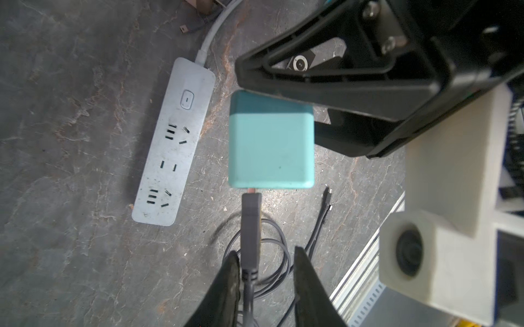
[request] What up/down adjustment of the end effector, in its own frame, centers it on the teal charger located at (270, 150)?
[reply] up 53 millimeters
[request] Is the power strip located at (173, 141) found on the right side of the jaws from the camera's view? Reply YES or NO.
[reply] NO
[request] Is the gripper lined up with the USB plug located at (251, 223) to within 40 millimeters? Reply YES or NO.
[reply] YES
